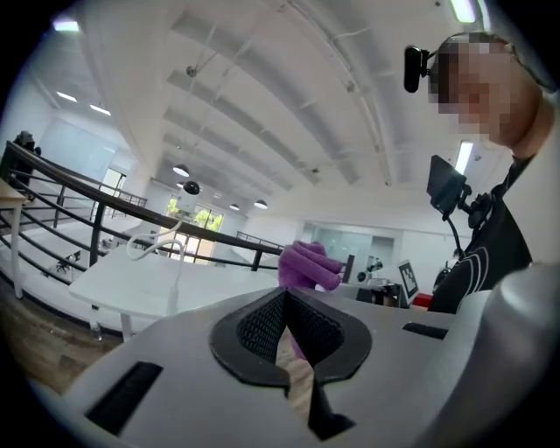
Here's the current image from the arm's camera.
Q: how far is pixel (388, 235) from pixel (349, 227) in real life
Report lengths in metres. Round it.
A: 1.6
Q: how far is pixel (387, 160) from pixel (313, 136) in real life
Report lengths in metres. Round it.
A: 1.8
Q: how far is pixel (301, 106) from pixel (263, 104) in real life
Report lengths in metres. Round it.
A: 1.0
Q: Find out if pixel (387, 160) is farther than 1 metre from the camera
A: yep
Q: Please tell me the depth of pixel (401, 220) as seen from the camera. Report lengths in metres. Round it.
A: 3.0
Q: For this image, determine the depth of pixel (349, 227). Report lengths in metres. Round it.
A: 5.4
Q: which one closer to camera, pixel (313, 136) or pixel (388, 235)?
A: pixel (313, 136)
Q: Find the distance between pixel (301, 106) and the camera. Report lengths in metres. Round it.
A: 2.2
